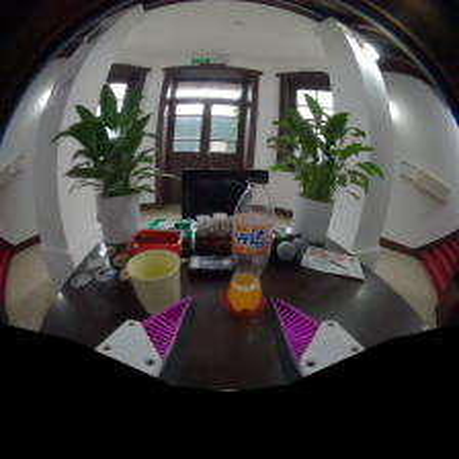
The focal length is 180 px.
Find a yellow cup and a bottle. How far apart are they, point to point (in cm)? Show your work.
Yellow cup: at (146, 285), depth ≈ 23.8 cm
Bottle: at (255, 214), depth ≈ 23.2 cm
Offset in the image plane ≈ 19.0 cm
Depth offset = 23.8 - 23.2 = 0.6 cm
Total distance = √(offset in the image plane² + depth offset²) = √(19.0² + 0.6²) = 19.0 cm
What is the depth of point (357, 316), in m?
0.27
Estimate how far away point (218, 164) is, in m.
3.62
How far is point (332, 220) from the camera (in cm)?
134.7
